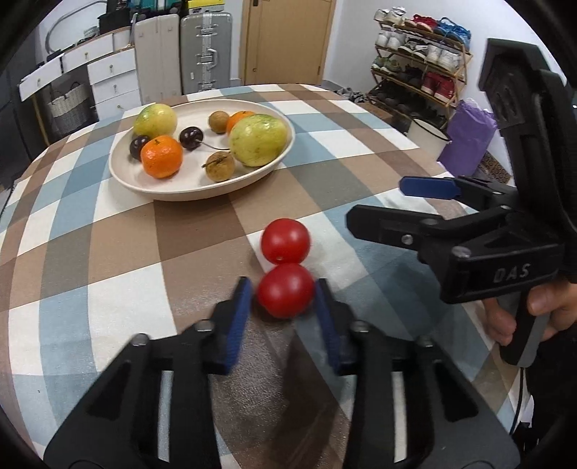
sensor-to-pixel (x=132, y=138) distance: 9.4 in
distance from camera to pixel (x=419, y=185): 7.4 in
Euclidean pixel (x=419, y=185)–pixel (x=122, y=103): 76.1 in
